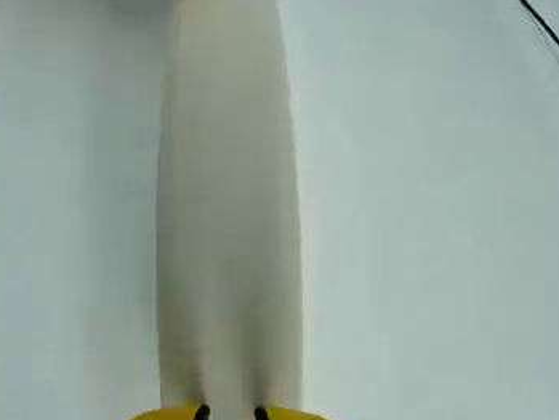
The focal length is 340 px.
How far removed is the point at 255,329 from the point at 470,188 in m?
0.155

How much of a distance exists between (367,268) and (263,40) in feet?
0.392

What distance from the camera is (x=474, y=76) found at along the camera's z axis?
0.211 meters

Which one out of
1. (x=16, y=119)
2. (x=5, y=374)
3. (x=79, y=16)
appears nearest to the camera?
(x=5, y=374)

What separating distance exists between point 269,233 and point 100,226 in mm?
82

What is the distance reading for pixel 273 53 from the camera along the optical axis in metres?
0.144

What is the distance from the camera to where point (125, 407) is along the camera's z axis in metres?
0.125

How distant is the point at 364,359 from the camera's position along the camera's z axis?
0.496ft

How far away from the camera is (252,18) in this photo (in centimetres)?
14.8

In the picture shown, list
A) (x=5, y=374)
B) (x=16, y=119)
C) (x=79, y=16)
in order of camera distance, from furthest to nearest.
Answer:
(x=79, y=16) → (x=16, y=119) → (x=5, y=374)

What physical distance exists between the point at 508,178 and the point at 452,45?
0.350 feet

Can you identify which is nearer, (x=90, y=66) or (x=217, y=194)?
(x=217, y=194)

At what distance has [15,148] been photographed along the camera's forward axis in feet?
0.465

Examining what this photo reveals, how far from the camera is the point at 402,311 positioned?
160 millimetres

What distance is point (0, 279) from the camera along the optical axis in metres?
0.126

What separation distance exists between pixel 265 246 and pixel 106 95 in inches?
4.71

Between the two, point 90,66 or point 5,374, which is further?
point 90,66

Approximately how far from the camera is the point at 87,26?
0.545 ft

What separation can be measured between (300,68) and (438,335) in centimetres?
16.5

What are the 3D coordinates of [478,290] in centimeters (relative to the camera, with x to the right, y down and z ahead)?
(12.0, 4.3, 17.2)

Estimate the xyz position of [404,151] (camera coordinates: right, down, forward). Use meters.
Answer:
(0.071, -0.034, 0.180)

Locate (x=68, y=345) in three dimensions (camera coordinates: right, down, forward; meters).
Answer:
(-0.099, 0.062, 0.127)

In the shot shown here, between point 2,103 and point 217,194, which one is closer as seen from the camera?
point 217,194
